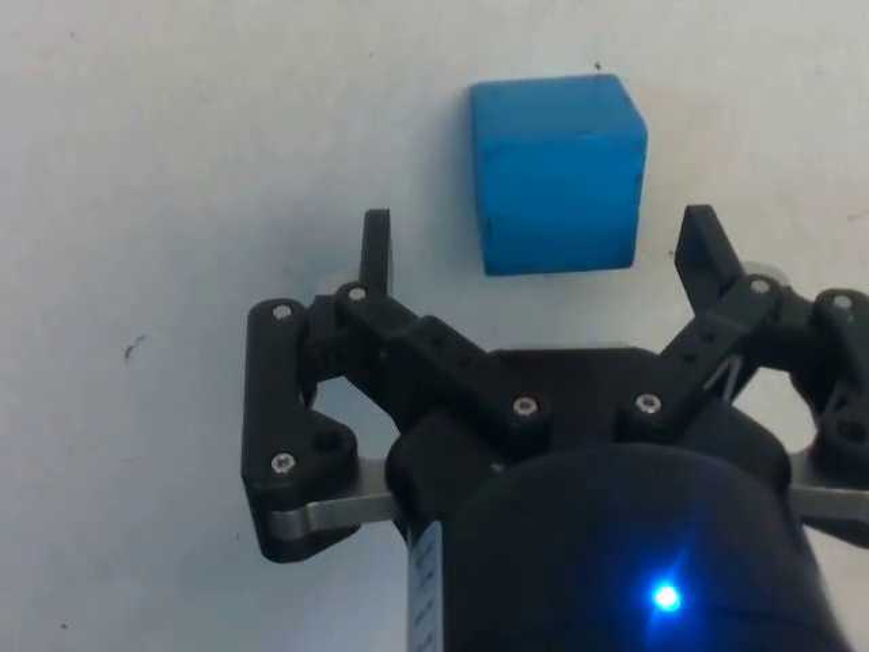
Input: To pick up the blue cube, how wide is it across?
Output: 2.0 inches
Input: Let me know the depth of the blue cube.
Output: 9.6 inches
